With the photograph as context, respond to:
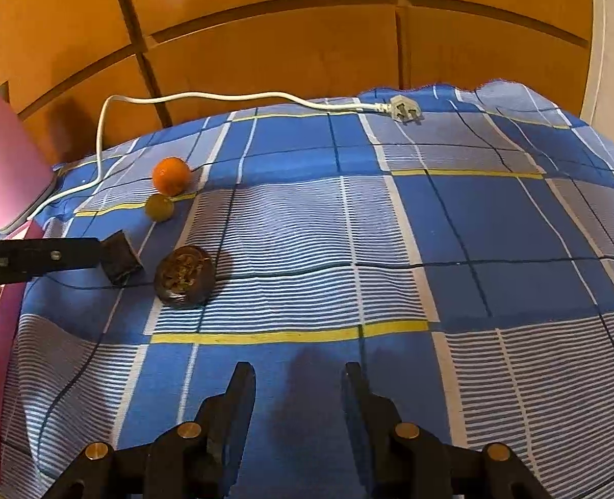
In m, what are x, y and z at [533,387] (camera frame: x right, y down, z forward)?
(0.118, 0.066, 0.119)

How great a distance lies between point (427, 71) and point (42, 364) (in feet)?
1.84

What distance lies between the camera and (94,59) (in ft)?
1.17

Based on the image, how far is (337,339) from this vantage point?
0.521ft

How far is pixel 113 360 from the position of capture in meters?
0.16

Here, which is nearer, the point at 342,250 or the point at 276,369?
the point at 276,369

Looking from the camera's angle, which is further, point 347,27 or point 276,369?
point 347,27

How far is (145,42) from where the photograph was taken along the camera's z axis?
0.36 meters

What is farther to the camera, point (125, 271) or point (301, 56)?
point (301, 56)

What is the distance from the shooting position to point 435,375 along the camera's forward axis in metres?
0.14

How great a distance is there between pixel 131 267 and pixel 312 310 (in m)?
0.14

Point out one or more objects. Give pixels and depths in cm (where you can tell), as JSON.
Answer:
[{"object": "white cord", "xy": [228, 98]}, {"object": "table", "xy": [483, 247], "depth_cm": 19.3}, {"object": "pink kettle", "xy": [1, 166]}]

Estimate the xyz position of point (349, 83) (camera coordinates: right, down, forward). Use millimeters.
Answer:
(64, -253, 426)

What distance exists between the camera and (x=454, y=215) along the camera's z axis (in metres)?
0.22

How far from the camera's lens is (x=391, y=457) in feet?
0.21

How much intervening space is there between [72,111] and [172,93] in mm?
208

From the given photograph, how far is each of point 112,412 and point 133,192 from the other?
0.812 feet

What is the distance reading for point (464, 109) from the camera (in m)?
0.36
